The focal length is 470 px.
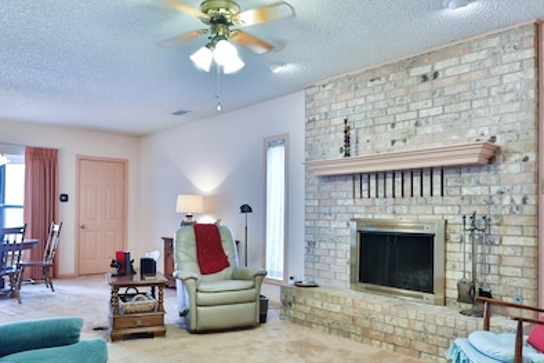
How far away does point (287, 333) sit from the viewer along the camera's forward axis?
4440mm

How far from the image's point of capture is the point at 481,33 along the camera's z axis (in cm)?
391

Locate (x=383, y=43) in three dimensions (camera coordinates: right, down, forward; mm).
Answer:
(954, -1184, 4129)

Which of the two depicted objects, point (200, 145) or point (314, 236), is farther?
point (200, 145)

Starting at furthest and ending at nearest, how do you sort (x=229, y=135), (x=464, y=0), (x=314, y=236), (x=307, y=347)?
(x=229, y=135), (x=314, y=236), (x=307, y=347), (x=464, y=0)

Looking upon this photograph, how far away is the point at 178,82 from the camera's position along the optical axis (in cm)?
527

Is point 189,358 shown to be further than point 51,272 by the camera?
No

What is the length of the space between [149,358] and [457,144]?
3045 mm

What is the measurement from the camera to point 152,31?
3.80 m

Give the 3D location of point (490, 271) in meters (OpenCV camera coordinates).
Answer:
(1.75, 0.72, 3.77)

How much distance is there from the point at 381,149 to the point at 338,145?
21.9 inches

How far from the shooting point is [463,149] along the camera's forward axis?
3.81 meters

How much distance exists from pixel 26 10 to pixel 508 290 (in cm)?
417

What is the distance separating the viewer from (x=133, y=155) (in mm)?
8879

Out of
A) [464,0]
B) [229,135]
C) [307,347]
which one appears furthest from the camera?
[229,135]

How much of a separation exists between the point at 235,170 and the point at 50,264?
2899 millimetres

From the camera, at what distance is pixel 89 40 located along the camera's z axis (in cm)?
401

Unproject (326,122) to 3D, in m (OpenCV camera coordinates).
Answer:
(0.60, -0.65, 5.22)

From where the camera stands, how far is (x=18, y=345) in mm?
2459

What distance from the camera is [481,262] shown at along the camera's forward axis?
3825 millimetres

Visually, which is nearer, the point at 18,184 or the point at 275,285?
the point at 275,285

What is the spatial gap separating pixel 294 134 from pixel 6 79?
10.8 feet

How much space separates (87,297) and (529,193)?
208 inches
